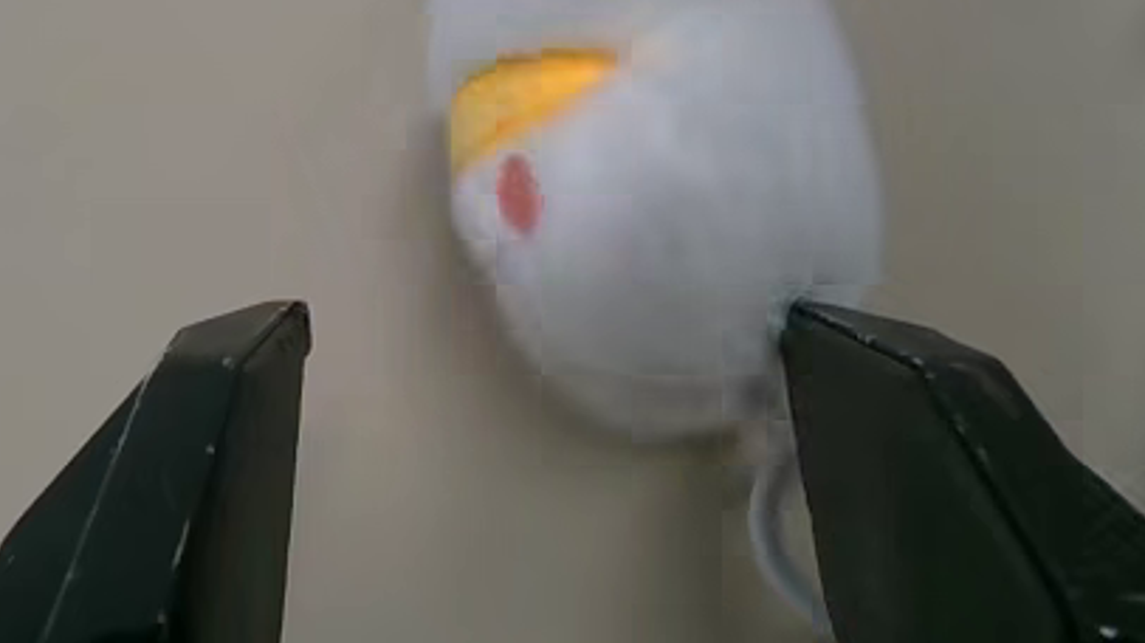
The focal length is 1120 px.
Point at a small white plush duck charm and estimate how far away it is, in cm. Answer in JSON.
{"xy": [641, 71], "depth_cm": 10.8}
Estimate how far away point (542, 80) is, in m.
0.111
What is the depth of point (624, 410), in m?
0.112
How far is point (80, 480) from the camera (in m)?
0.070
